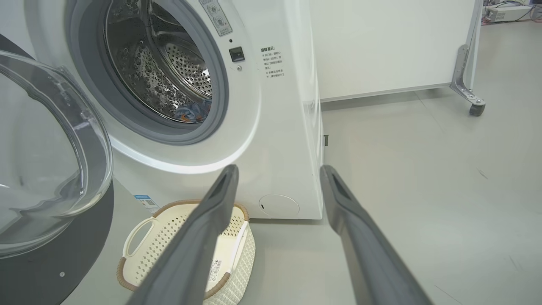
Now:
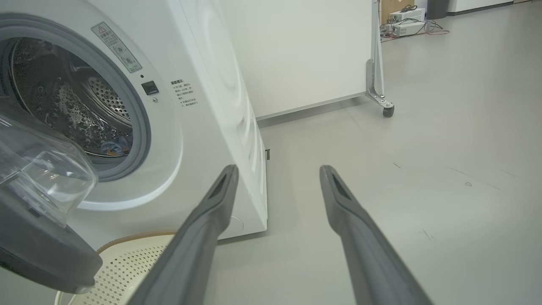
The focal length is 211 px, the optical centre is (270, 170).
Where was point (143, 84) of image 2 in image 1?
[230, 50]
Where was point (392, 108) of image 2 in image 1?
[483, 106]
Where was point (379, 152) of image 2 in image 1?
[461, 155]
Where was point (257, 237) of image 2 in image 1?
[312, 224]
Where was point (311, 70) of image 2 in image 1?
[388, 52]
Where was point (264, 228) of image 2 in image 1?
[320, 216]
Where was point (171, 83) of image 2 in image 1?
[261, 50]
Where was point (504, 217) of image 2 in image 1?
out of view
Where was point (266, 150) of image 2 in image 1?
[325, 135]
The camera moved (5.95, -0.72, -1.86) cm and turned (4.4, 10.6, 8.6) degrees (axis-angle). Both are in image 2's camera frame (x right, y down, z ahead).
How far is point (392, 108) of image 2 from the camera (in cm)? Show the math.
Same point in image 1: (483, 106)
Lens distortion: too large to triangulate
Depth ≈ 87.2 cm
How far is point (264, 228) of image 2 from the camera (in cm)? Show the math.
Same point in image 1: (320, 216)
Lens distortion: small
With the camera's turn undone = (320, 216) rotated by (-4.4, -10.6, -8.6) degrees = (288, 227)
Parallax in x = 288 − 264 = 24 px
Pixels from centre = 288 − 270 = 18 px
Depth = (focal length × move right − pixels from centre × move ahead) / parallax = (211 × 5.95 − 18 × (-1.86)) / 24 = (1255.45 − (-33.48)) / 24 = 1288.93 / 24 = 53.7 cm
